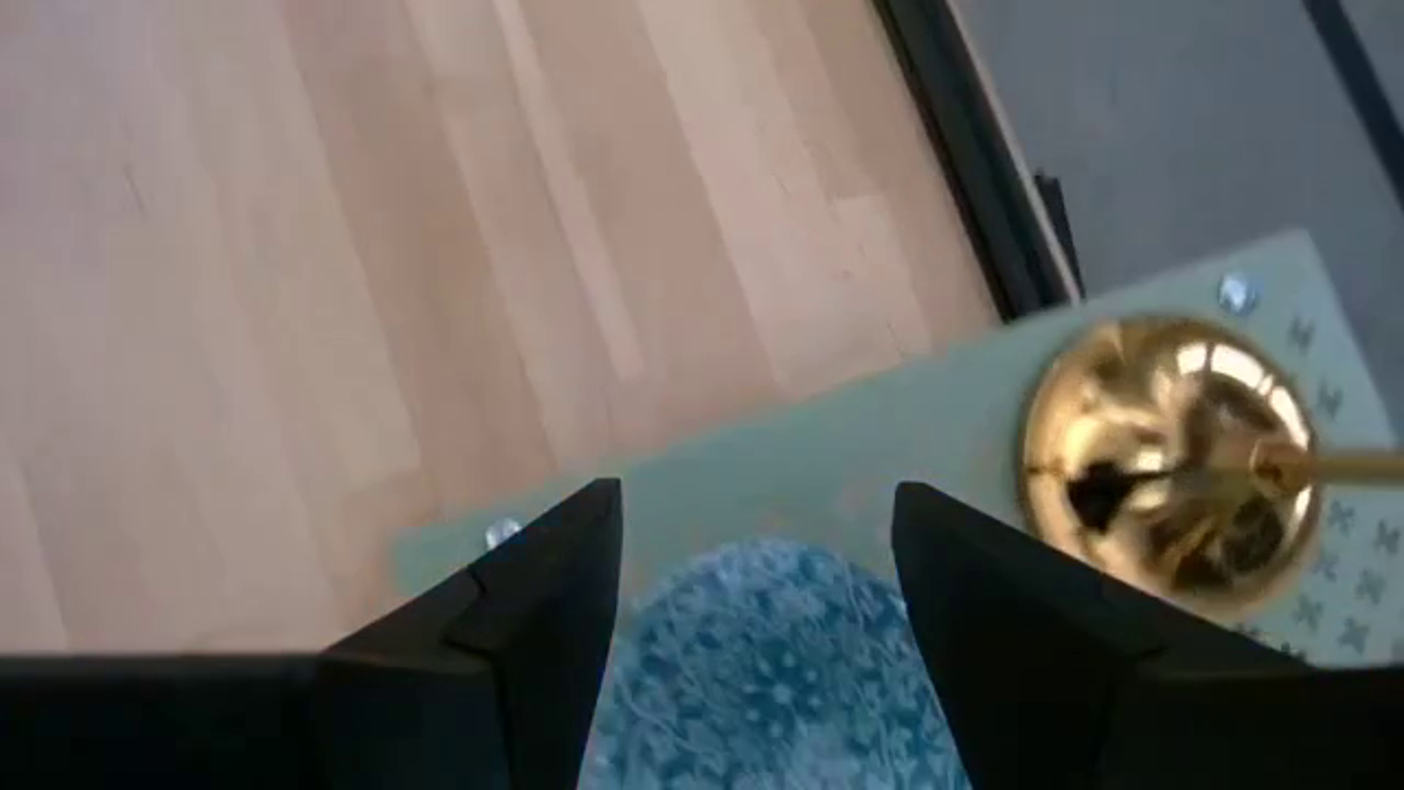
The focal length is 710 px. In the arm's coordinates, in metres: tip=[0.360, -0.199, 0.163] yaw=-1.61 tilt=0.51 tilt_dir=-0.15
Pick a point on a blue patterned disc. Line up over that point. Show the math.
Blue patterned disc: at (757, 648)
Where the gripper would land: (737, 508)
Gap right in the picture ≈ -0.002 m
Gap up in the picture ≈ -0.020 m
Picture right, in the arm's axes = (cos(yaw), sin(yaw)) = (cos(-1.61), sin(-1.61)) = (-0.039, -0.999)
Picture up, in the arm's axes = (-sin(yaw), cos(yaw)) = (0.999, -0.039)
Move = gap right × picture right + gap up × picture up = -0.002 × (-0.039, -0.999) + (-0.020) × (0.999, -0.039) = (-0.020, 0.003) m
Target = tip + move = (0.360, -0.199) + (-0.020, 0.003) = (0.340, -0.196) m
Length of the move = √((-0.020)² + 0.003²) = 0.02022 m
Lined up to begin with (within 0.02 m)? 0.02022 ≥ 0.02, so no
